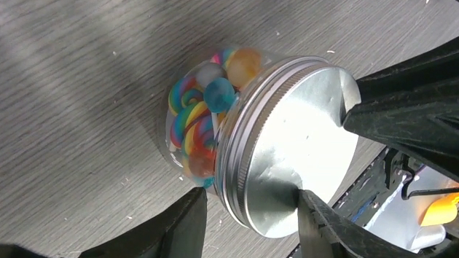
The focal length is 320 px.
| left or right the lid at <285, 143> | right |
| the jar at <258, 142> sideways distance from gripper | right by 0.4 cm |
